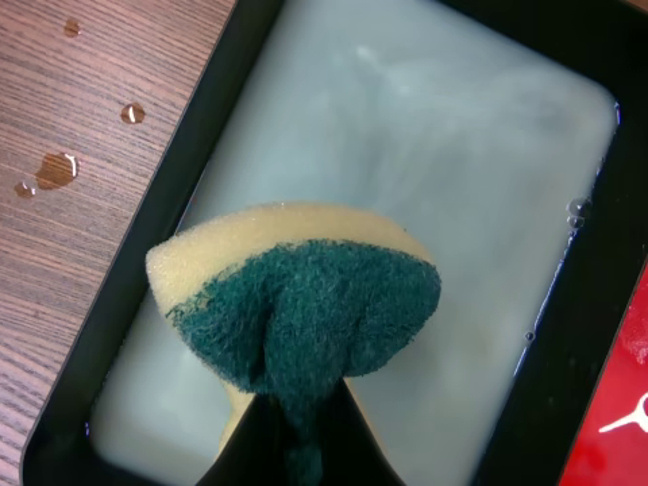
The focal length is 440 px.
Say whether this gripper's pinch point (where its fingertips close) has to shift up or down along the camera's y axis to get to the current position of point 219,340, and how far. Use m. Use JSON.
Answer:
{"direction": "up", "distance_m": 0.017}

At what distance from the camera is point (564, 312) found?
7.83 inches

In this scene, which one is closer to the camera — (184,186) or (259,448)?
(259,448)

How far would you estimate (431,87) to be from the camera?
0.208 m

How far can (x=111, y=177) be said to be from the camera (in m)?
0.192

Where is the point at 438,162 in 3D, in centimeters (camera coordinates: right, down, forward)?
(5.3, -3.8, 20.7)

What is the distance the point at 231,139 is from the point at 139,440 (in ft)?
0.454

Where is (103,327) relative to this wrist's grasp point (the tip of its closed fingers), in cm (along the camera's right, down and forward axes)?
(-7.9, -0.2, 6.7)

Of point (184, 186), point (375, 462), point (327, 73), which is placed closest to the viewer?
point (375, 462)

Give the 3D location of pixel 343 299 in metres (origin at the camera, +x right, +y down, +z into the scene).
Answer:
(0.003, 0.010, 0.078)

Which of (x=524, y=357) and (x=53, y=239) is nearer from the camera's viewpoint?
(x=53, y=239)

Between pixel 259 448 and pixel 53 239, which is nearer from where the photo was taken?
pixel 259 448

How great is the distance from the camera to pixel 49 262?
188mm

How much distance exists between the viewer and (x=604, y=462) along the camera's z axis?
0.702 feet

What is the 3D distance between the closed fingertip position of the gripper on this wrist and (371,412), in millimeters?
117

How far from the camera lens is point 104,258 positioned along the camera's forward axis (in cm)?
19.0

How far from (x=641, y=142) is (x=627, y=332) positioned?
0.090m

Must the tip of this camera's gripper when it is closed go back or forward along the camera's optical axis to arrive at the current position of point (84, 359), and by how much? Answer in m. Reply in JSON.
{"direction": "forward", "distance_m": 0.063}

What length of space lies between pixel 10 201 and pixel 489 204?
0.714 ft

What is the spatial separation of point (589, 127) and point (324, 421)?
20.8 cm

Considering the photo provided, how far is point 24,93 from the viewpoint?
189mm

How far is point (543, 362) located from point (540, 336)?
13 mm

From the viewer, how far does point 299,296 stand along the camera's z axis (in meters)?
0.076

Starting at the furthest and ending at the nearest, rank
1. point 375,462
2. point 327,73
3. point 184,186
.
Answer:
point 327,73, point 184,186, point 375,462

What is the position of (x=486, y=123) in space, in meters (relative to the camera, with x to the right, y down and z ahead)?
(0.077, -0.057, 0.211)

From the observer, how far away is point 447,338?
8.09 inches

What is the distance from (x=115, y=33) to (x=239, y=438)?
19.8 centimetres
